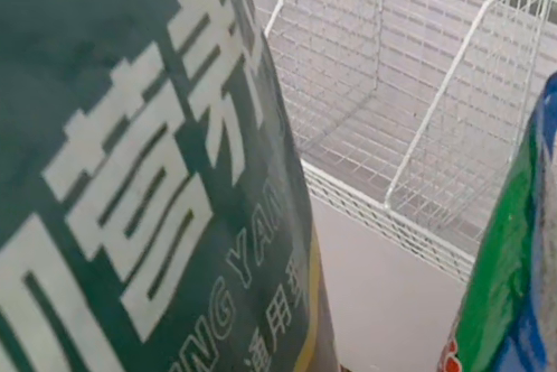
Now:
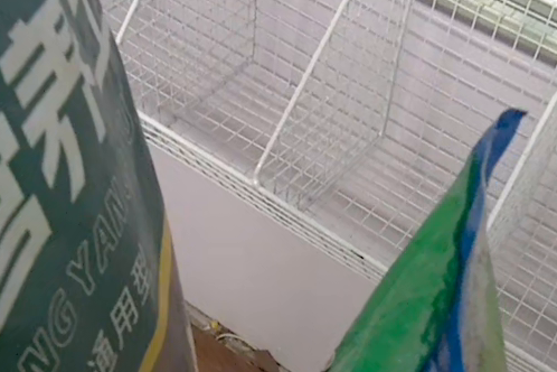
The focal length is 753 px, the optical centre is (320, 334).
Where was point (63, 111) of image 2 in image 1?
[225, 88]
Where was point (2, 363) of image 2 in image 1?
[165, 349]
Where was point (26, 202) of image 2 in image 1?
[190, 179]
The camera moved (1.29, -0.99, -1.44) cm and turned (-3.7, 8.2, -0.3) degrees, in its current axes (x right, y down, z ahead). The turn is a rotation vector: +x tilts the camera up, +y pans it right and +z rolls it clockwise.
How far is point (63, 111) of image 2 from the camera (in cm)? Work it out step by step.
Match in image 1: (225, 88)
Lens distortion: small, but non-square pixels can throw off triangulation
Estimated depth ≈ 14.0 cm
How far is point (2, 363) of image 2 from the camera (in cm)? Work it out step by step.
Match in image 1: (165, 349)
Lens distortion: small
With the camera's turn undone = (165, 349) rotated by (3.7, -8.2, 0.3) degrees = (48, 299)
Disparity in y = 299 - 363 = -64 px
Pixels from centre = 299 - 334 = -35 px
Depth = (focal length × move down - pixels from centre × move ahead) / disparity = (753 × (-0.99) - (-35) × (-1.44)) / (-64) = (-745.47 - 50.4) / (-64) = -795.87 / (-64) = 12.4 cm
